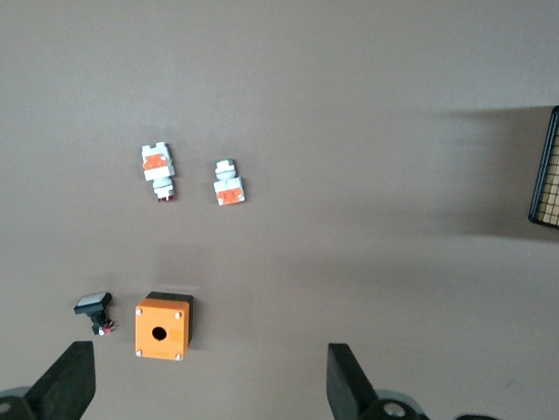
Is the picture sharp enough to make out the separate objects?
Yes, reasonably sharp
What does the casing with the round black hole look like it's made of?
It looks like it's made of hard plastic.
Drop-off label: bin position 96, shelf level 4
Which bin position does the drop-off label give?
Bin position 96
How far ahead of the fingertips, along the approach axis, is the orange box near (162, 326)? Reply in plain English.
The along-axis distance from the fingertips to the orange box near (162, 326) works out to 391 mm.
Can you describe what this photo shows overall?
A plain grey-beige surface is seen from above with a few small parts spread over its left side, including two white and orange pieces, a small black part and an orange box with a dark hole. Part of a black-rimmed container shows at the right edge. Dark gripper fingers come in from the bottom.
